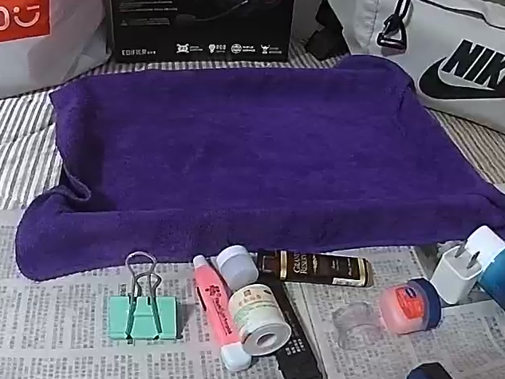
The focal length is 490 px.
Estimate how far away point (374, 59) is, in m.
0.484
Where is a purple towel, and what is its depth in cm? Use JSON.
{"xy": [254, 151], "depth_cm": 42.8}
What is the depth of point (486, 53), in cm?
42.5
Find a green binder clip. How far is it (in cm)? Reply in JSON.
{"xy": [144, 315], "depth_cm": 29.6}
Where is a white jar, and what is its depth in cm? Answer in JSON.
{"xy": [236, 266], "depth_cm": 31.8}
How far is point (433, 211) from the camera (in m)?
0.338
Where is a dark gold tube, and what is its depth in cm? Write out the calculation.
Position in the image: (317, 269)
Opposite edges: (259, 265), (372, 273)
Size in the image = sqrt((372 - 259)^2 + (273 - 265)^2) = 113 px
Real size ≈ 7.9 cm
Depth = focal length * real size / size in the image = 490 * 7.9 / 113 = 34.3 cm
